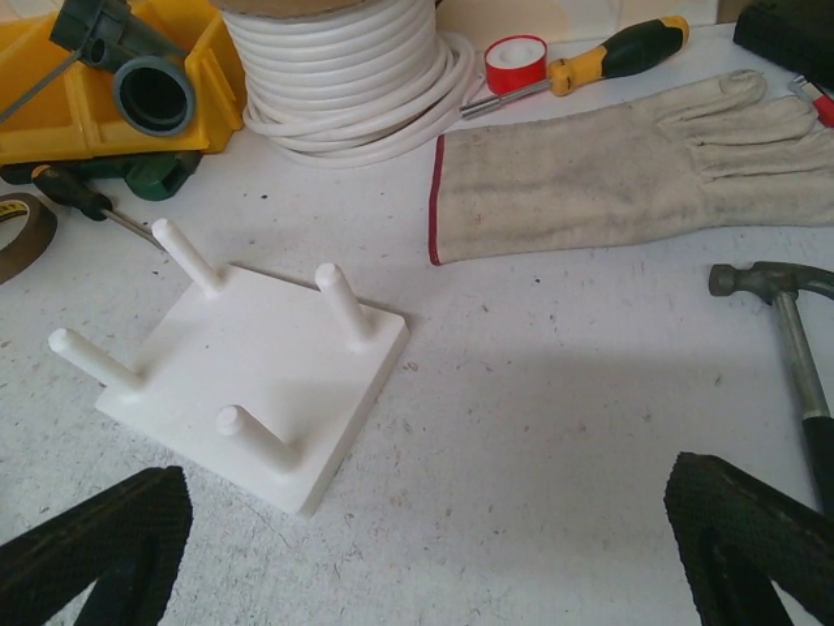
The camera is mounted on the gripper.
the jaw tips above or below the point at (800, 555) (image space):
above
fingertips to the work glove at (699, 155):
11.8 in
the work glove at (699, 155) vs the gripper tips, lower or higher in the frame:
higher
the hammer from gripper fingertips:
9.9 in
